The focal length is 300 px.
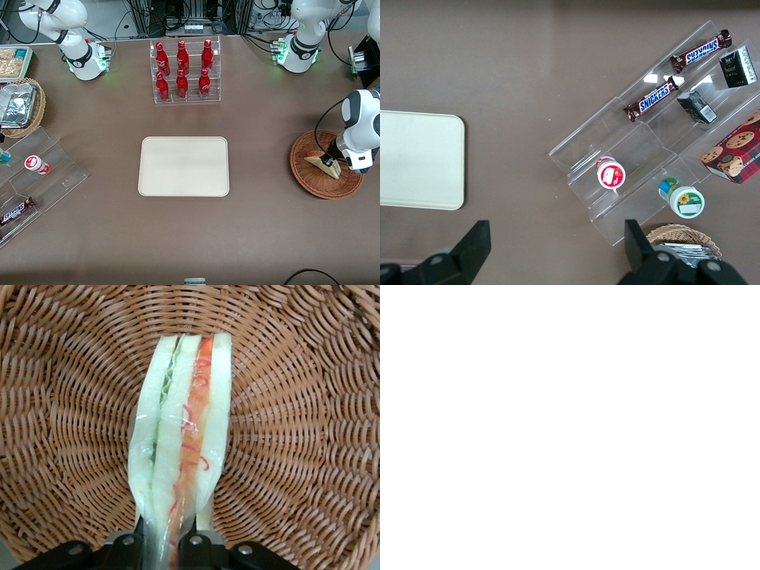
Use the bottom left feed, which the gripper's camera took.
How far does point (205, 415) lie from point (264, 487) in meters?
0.103

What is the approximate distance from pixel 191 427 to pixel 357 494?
12.8cm

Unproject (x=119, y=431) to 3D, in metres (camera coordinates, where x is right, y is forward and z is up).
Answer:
(-0.055, 0.232, -0.003)

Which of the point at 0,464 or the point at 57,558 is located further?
the point at 0,464

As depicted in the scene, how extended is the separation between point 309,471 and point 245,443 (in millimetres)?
54

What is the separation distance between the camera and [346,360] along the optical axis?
0.188 metres

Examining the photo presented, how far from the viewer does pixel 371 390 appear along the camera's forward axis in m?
0.179

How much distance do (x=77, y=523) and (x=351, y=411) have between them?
224 millimetres

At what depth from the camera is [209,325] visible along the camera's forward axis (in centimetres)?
20.7

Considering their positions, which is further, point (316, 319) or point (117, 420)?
point (117, 420)

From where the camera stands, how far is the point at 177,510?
0.135m

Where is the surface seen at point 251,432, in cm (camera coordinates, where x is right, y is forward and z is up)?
(4.5, 22.0, -0.4)

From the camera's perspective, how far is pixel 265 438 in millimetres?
219

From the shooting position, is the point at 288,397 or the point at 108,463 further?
the point at 108,463

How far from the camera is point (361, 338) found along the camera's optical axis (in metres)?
0.169

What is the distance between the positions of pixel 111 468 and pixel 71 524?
55 millimetres

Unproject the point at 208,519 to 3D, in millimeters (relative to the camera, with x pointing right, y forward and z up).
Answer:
(9, 141, -44)

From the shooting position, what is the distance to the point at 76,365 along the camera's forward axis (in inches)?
8.81

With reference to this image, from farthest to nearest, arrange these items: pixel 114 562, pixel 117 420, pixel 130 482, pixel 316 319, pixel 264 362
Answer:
pixel 117 420 > pixel 264 362 > pixel 316 319 > pixel 130 482 > pixel 114 562

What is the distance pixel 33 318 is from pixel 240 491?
191 millimetres

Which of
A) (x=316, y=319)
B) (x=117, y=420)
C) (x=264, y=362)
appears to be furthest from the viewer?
(x=117, y=420)

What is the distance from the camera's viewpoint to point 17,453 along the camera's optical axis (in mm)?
220

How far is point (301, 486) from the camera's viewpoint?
0.741ft
